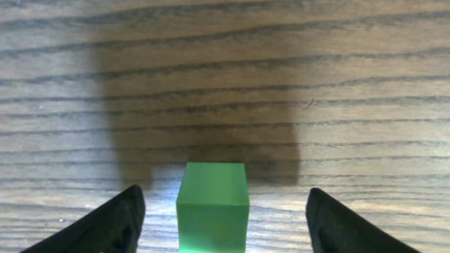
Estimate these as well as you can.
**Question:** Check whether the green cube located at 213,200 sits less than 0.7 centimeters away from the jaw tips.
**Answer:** no

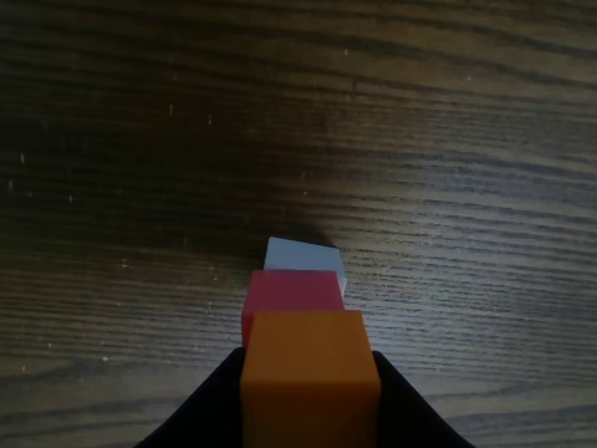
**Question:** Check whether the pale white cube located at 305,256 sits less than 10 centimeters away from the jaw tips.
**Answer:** yes

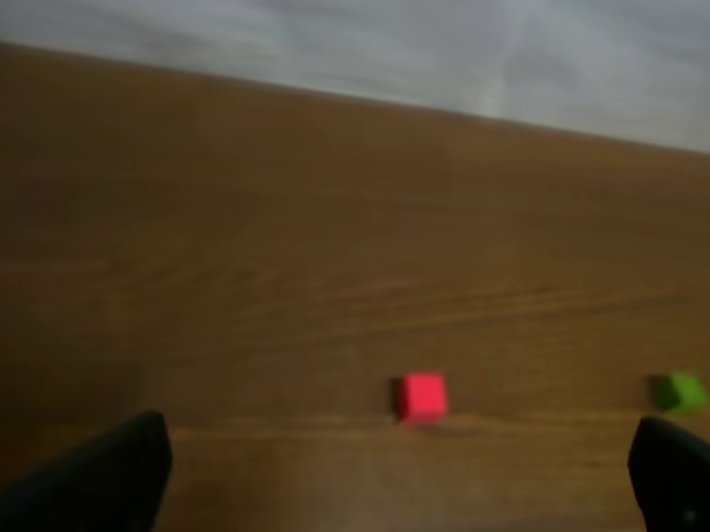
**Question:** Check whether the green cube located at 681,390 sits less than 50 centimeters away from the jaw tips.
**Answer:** yes

